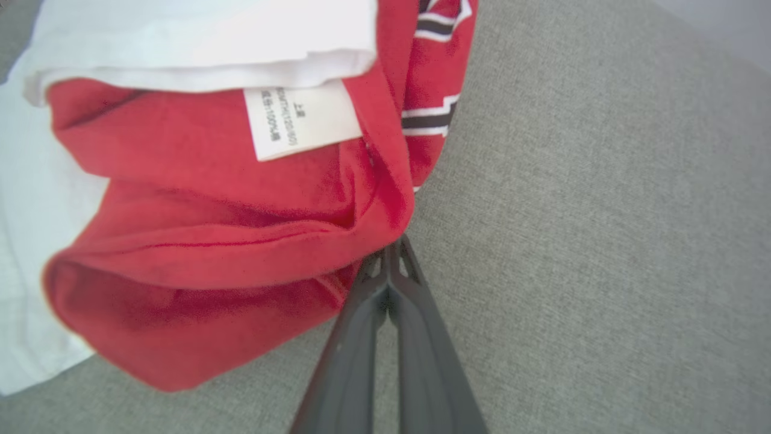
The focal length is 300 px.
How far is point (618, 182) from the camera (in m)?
0.125
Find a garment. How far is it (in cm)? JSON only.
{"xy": [241, 240], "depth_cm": 7.9}
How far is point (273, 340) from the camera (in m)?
0.092
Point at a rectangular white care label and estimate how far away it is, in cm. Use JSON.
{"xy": [302, 117], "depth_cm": 8.8}
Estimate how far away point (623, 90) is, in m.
0.139
